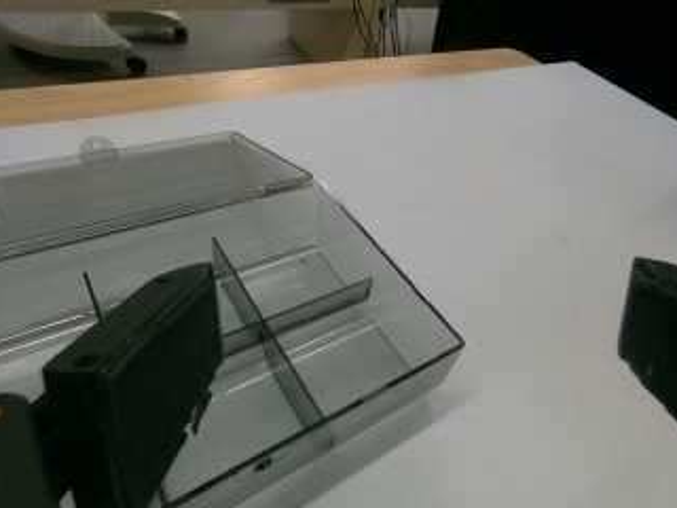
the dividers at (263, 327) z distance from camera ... 8 inches
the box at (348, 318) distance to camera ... 9 inches
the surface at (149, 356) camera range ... 3 inches
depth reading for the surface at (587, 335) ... 10 inches
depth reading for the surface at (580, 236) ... 13 inches
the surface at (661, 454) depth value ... 8 inches
